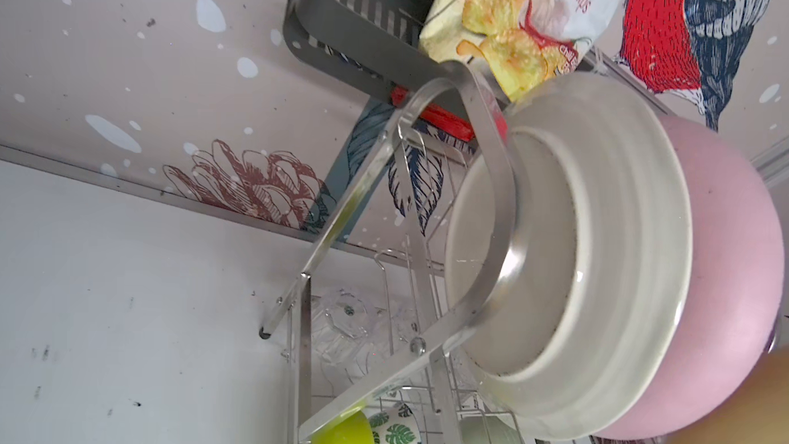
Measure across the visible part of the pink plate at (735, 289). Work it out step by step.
Actual span ≈ 13.3 cm
Opposite edges: (676, 429), (733, 148)
Span in pixels = √((733 - 676)² + (429 - 148)²) = 287 px
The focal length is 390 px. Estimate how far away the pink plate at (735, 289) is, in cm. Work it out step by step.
Distance = focal length × actual span / span in pixels = 390 × 13.3 / 287 = 18.1 cm
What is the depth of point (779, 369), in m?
0.187
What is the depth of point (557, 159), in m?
0.186
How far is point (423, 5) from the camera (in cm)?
38.4
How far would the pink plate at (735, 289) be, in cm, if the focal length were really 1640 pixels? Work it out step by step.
Distance = focal length × actual span / span in pixels = 1640 × 13.3 / 287 = 76.0 cm
